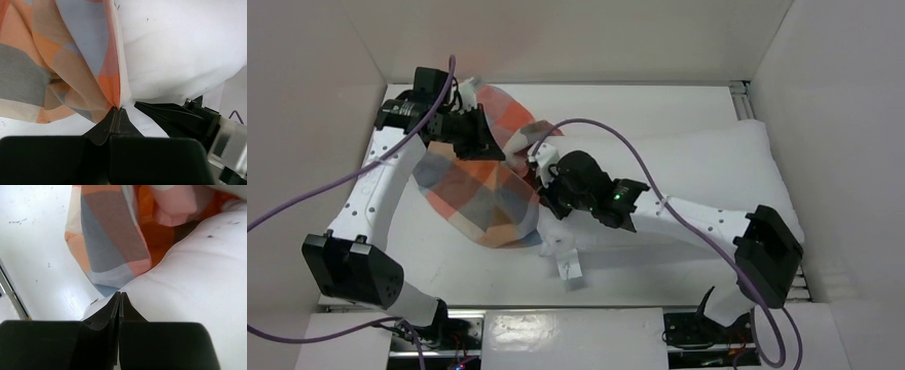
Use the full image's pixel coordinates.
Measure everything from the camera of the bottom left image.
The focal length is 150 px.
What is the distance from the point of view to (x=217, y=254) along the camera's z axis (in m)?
0.155

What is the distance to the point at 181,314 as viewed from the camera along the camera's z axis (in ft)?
0.426

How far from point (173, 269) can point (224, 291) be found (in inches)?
2.01

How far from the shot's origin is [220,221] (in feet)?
0.612

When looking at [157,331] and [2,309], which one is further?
[2,309]

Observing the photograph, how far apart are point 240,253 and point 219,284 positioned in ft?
0.142

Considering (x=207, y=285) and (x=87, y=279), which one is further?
(x=87, y=279)

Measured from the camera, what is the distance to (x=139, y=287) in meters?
0.157

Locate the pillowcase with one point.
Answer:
(112, 242)

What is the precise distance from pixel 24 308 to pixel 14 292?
39mm

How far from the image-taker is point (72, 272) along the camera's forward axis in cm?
30.7

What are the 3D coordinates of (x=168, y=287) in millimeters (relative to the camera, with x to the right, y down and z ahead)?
(40, 10, 147)

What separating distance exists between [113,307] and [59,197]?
0.328 m

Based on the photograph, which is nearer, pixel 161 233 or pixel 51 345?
pixel 51 345

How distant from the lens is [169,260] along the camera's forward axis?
0.178 metres

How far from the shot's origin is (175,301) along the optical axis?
13.6 cm

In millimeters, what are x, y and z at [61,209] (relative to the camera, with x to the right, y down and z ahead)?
(-141, -145, 324)

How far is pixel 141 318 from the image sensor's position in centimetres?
8.3
